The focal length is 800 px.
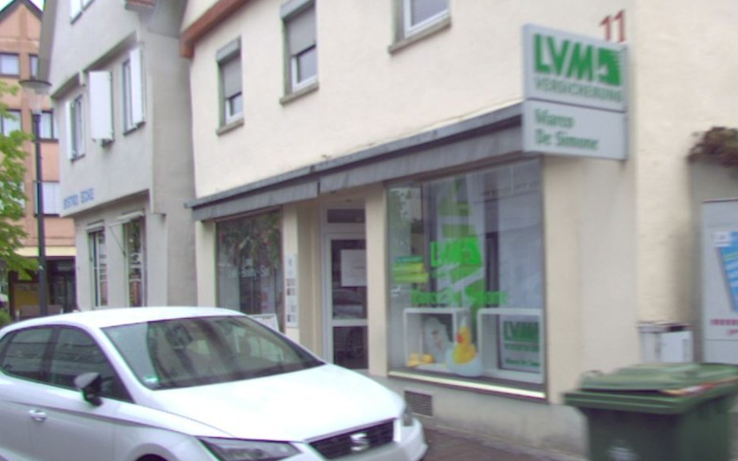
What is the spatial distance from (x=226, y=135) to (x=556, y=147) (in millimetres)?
8036

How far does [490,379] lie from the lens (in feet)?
25.3

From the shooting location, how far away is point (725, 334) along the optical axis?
5612 millimetres

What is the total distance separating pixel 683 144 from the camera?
240 inches

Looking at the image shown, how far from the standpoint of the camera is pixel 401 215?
30.4 feet

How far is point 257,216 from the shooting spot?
12.5 m

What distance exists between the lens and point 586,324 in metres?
6.29

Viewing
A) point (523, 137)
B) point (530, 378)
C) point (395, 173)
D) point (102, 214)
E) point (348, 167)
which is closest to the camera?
point (523, 137)

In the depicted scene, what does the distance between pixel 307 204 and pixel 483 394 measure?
469 cm

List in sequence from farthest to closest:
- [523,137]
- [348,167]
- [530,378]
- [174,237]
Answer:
[174,237] > [348,167] > [530,378] > [523,137]

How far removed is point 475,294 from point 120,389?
3686 millimetres

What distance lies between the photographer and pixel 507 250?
8.05 metres

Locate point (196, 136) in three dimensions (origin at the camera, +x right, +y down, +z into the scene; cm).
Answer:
(-298, -158, 1489)

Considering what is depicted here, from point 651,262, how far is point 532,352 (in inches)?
81.9

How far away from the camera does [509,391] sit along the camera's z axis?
7.14m

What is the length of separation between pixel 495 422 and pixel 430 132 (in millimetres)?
2766

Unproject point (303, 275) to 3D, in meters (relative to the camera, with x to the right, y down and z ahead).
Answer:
(-0.88, 0.60, 11.24)

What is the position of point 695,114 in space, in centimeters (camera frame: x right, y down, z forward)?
(257, -90, 613)

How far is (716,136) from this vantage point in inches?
230

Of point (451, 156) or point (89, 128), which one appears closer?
point (451, 156)

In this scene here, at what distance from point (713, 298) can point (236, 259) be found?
31.5 feet

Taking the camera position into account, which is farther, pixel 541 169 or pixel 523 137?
pixel 541 169

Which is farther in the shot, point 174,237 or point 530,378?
point 174,237
